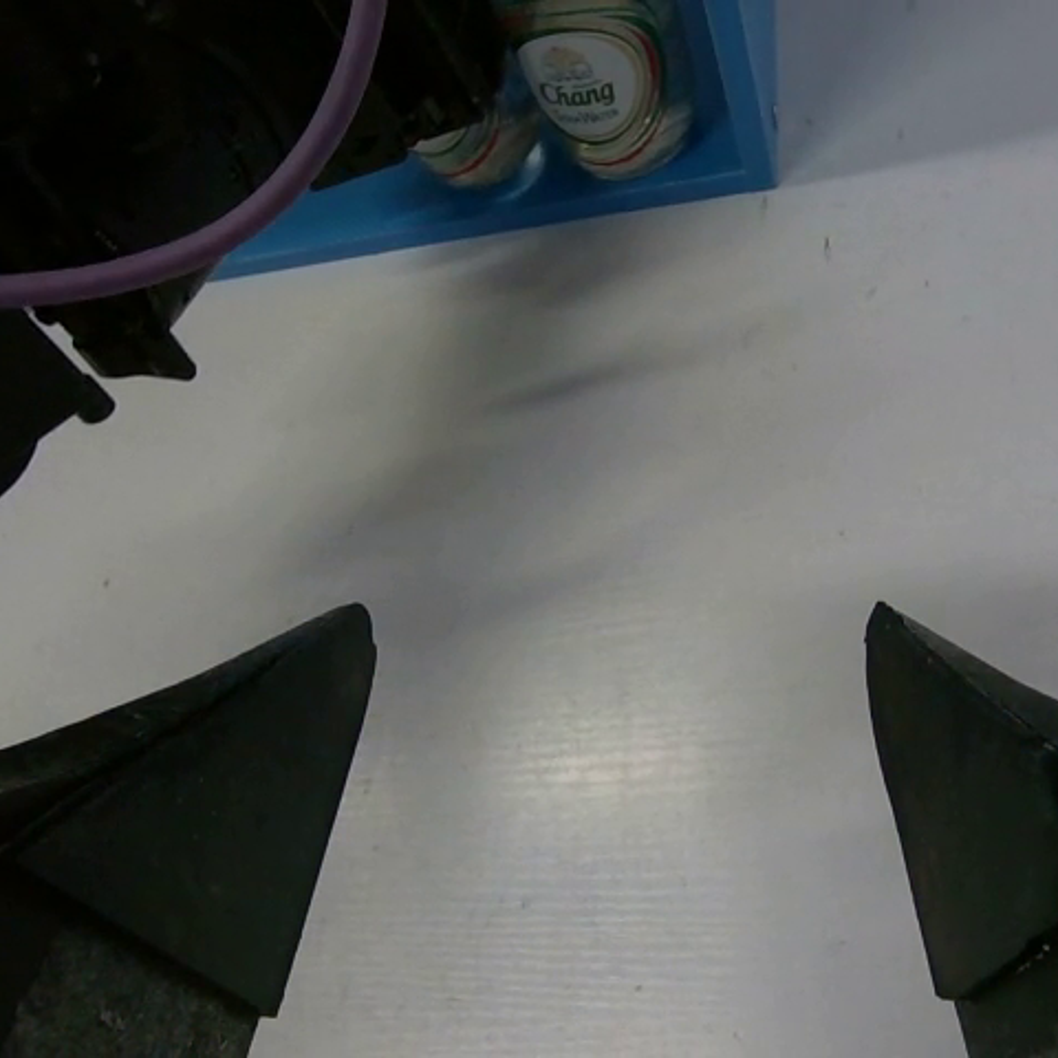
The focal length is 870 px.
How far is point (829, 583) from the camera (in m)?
0.292
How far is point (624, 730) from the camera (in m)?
0.293
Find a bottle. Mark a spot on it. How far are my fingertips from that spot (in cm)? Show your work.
Where the fingertips would meet: pixel (615, 632), depth: about 14.9 cm
Bottle: pixel (607, 65), depth: about 31.4 cm
Ahead = object depth - fingertip depth = 31.4 - 14.9 = 16.5 cm
Right of the fingertips: about -0.9 cm
Down from the fingertips: about -18.6 cm
Distance = sqrt(ahead^2 + right^2 + down^2) = sqrt(16.5^2 + (-0.9)^2 + (-18.6)^2) = 24.9 cm
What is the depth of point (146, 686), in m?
0.356
